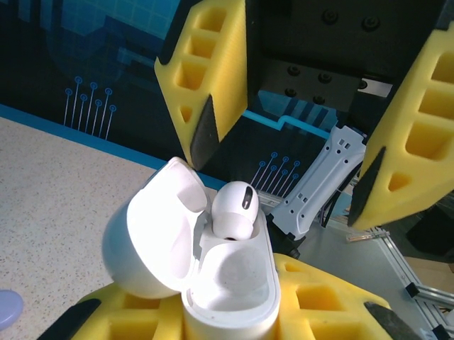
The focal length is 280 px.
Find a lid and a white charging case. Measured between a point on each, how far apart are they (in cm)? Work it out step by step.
Lid: pixel (164, 212), depth ≈ 7.3 cm
White charging case: pixel (163, 251), depth ≈ 6.3 cm
Difference in the image plane ≈ 0.8 cm
Depth difference = 7.3 - 6.3 = 1.0 cm
Total distance = √(difference in the image plane² + depth difference²) = √(0.8² + 1.0²) = 1.3 cm
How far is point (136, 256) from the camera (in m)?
0.055
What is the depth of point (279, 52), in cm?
13.9
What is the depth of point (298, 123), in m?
0.727
